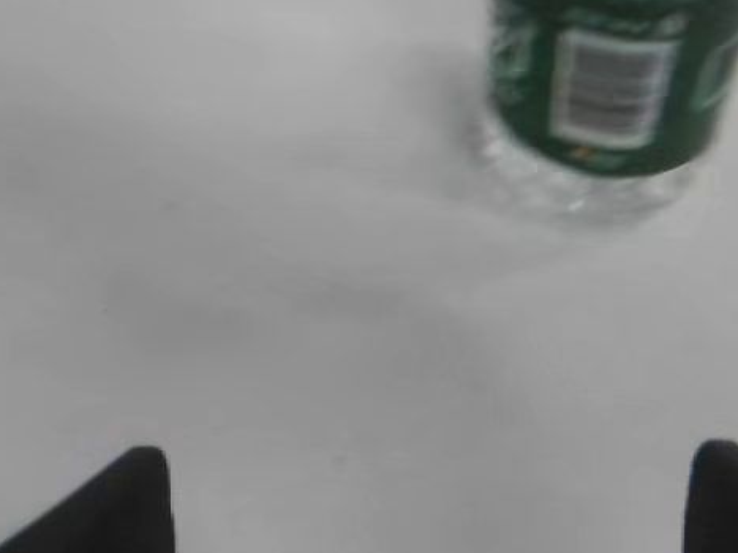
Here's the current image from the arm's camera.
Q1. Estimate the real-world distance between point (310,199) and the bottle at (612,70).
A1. 92 mm

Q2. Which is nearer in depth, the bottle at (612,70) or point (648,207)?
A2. the bottle at (612,70)

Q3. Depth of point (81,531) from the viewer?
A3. 94 mm

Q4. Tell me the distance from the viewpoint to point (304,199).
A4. 230 mm

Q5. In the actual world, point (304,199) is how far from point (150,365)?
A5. 64 mm

